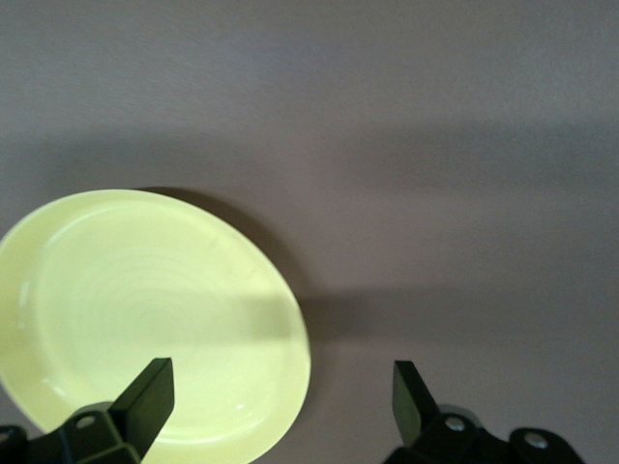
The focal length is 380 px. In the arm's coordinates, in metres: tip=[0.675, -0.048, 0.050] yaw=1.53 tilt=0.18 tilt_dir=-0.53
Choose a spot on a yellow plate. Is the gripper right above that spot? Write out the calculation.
Yellow plate: pixel (119, 279)
Spot straight below the gripper: (296, 328)
Offset right in the image ≈ -0.098 m
Offset up in the image ≈ 0.022 m
Image right, in the arm's axes = (cos(yaw), sin(yaw)) = (cos(1.53), sin(1.53)) = (0.041, 0.999)
Image up, in the arm's axes = (-sin(yaw), cos(yaw)) = (-0.999, 0.041)
Move = offset right × image right + offset up × image up = -0.098 × (0.041, 0.999) + 0.022 × (-0.999, 0.041) = (-0.026, -0.097) m
Target = tip + move = (0.675, -0.048) + (-0.026, -0.097) = (0.649, -0.145) m
Distance to move = √((-0.026)² + (-0.097)²) = 0.100 m
Lined up (within 0.02 m)? 0.100 ≥ 0.02, so no
